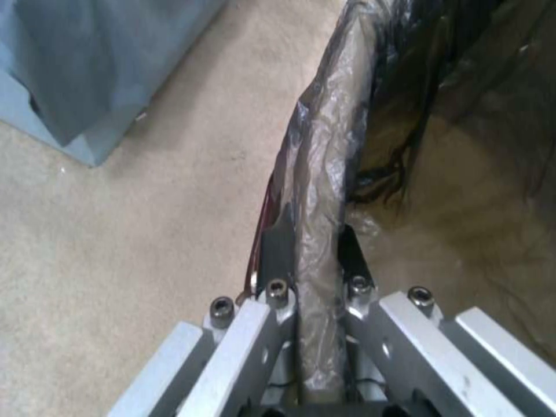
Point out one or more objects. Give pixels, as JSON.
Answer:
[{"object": "dark bag liner", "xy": [324, 174]}]

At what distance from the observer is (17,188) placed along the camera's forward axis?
44.7 cm

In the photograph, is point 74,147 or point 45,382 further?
point 74,147

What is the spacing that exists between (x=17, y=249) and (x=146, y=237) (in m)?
0.178

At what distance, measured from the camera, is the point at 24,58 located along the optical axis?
0.881ft

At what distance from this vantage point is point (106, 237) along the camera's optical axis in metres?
0.452

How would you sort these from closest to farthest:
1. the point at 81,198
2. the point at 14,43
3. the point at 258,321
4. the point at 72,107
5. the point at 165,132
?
1. the point at 258,321
2. the point at 14,43
3. the point at 72,107
4. the point at 81,198
5. the point at 165,132

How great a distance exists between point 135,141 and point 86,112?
0.184 m

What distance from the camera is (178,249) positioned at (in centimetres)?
46.4

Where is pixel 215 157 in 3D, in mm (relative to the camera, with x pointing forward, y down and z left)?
(553, -80, 119)

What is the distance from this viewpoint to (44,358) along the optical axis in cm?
36.8

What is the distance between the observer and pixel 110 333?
39.4cm

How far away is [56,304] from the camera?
39.7cm

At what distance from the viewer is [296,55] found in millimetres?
727

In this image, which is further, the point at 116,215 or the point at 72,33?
the point at 116,215

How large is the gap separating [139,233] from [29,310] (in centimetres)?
16.0

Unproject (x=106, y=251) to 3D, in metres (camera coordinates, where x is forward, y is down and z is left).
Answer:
(0.442, 0.047, 0.268)

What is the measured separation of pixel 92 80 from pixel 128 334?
0.257 metres
